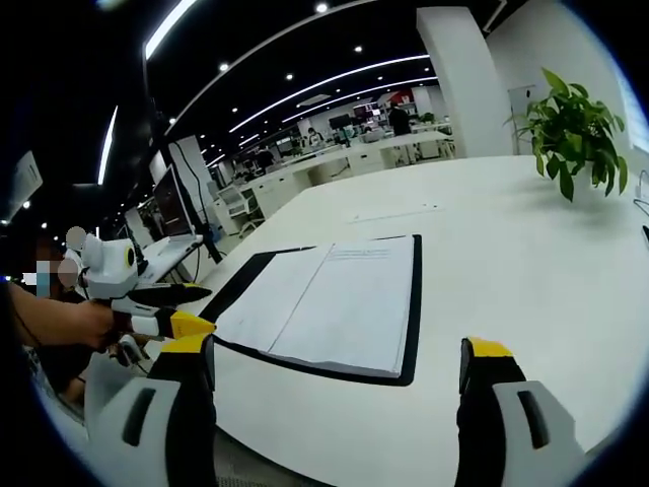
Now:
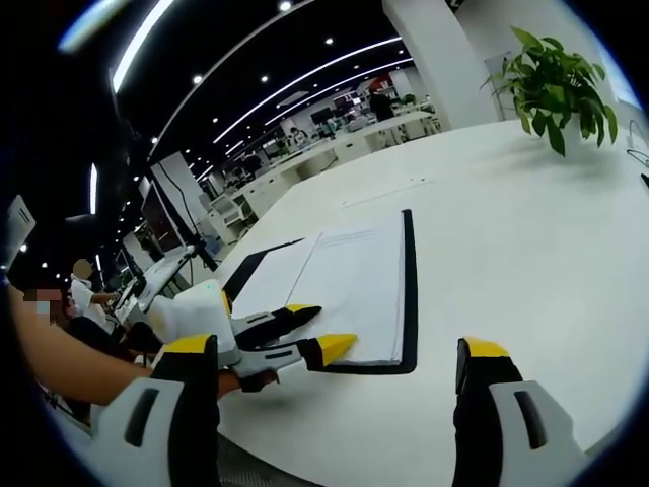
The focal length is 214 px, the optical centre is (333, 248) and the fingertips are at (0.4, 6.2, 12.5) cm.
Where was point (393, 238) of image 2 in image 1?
[403, 261]
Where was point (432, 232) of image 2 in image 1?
[439, 260]
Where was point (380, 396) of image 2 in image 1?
[379, 402]
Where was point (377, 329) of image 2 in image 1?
[381, 342]
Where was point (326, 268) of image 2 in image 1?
[335, 280]
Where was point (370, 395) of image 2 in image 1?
[369, 401]
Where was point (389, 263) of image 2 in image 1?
[397, 284]
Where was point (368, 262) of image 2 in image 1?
[377, 280]
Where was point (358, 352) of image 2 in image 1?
[361, 361]
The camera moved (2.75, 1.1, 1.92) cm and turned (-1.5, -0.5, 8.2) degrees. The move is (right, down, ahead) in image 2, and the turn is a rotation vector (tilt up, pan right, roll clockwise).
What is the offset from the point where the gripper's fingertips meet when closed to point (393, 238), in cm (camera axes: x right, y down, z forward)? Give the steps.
In image 1: (403, 261)
Lens distortion: small
With the camera's turn undone = (403, 261) rotated by (1.5, 0.5, -8.2) degrees = (406, 245)
Parallax in x = 406 - 393 = 13 px
Pixels from centre = 406 - 333 = 73 px
Depth = (focal length * move right - pixels from centre * move ahead) / parallax = (214 * 2.75 - 73 * 1.92) / 13 = (588.5 - 140.16) / 13 = 448.34 / 13 = 34.5 cm
Right of the camera ≈ 10.1 cm
Down from the camera ≈ -1.6 cm
Offset = (right, down, depth) - fingertips = (10.1, -1.6, 34.5) - (0.4, 6.2, 12.5) = (9.7, -7.8, 22.0) cm
If I closed now, would that point be between the fingertips? no
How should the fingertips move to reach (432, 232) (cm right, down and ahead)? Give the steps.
In image 1: (439, 260)
Lens distortion: too large to triangulate
Estimated depth ≈ 32.1 cm
Right of the camera ≈ 16.1 cm
Down from the camera ≈ -2.5 cm
Offset = (right, down, depth) - fingertips = (16.1, -2.5, 32.1) - (0.4, 6.2, 12.5) = (15.7, -8.7, 19.6) cm
If I closed now, would that point be between the fingertips? no
